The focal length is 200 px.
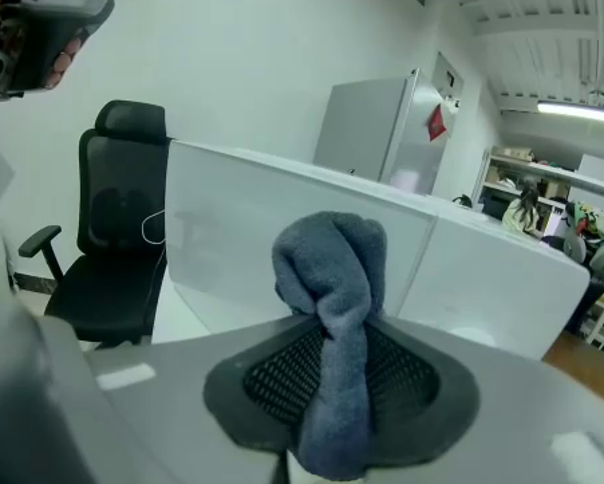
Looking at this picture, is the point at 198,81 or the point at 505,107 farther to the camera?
the point at 505,107

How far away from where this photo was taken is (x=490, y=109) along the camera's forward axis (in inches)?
65.91

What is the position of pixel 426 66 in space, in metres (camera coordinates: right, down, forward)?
(0.861, -1.297, 0.968)

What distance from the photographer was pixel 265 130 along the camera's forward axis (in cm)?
105.3

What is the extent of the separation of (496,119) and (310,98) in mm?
3119

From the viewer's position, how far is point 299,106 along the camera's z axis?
104.7 centimetres

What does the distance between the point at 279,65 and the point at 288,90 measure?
156mm

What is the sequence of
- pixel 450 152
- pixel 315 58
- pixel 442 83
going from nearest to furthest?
1. pixel 315 58
2. pixel 442 83
3. pixel 450 152

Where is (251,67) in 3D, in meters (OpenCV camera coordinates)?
(-0.320, -0.901, 0.862)

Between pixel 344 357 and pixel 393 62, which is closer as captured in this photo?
pixel 344 357

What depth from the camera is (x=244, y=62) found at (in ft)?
2.747

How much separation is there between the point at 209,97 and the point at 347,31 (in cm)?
96.2

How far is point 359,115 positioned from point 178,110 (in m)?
0.909

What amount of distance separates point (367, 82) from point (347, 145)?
33.5 centimetres

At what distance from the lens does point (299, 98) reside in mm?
1022

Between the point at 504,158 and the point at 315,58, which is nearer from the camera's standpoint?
the point at 315,58

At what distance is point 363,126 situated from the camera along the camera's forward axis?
2.640ft

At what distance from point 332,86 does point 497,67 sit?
2.516 meters

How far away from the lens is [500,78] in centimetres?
132.1

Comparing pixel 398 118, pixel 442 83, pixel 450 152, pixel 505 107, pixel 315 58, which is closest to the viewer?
pixel 398 118

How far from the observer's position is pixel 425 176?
0.881m

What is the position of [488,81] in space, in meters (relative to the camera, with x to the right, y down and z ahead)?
(2.429, -2.167, 1.467)

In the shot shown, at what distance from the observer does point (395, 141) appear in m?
0.677
